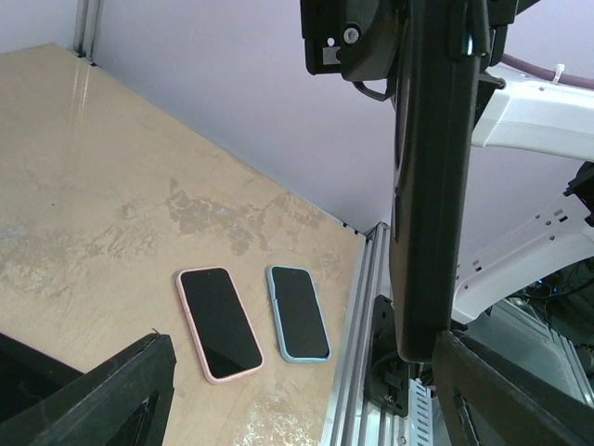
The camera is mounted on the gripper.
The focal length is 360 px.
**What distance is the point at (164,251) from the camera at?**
Somewhere near 49.6 cm.

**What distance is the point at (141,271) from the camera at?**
Somewhere near 45.8 cm.

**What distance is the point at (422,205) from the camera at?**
Somewhere near 8.5 cm.

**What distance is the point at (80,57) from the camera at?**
Somewhere near 73.0 cm.

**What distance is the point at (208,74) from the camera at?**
Somewhere near 71.4 cm.

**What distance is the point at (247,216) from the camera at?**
Somewhere near 62.4 cm.

